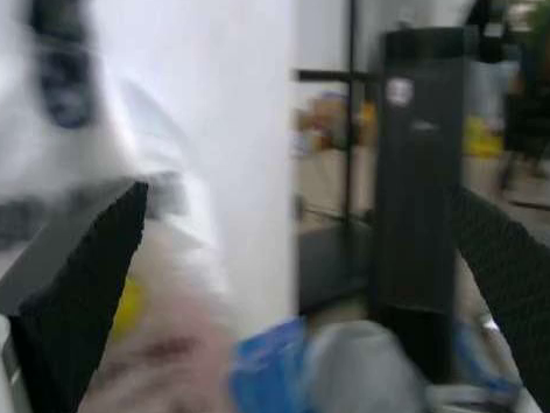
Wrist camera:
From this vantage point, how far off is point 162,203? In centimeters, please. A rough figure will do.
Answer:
42 cm
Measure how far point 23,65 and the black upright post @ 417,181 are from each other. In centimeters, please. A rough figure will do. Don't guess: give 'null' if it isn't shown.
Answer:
75 cm
